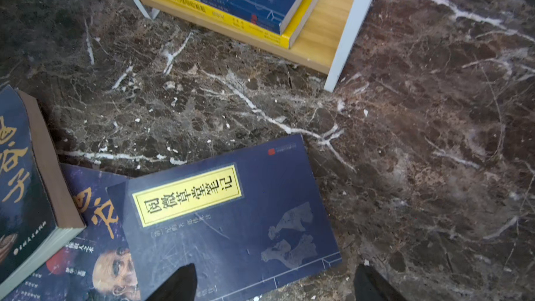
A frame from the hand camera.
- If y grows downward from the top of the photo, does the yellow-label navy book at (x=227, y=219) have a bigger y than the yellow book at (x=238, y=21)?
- Yes
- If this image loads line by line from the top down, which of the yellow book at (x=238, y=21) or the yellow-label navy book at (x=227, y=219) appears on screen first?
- The yellow book
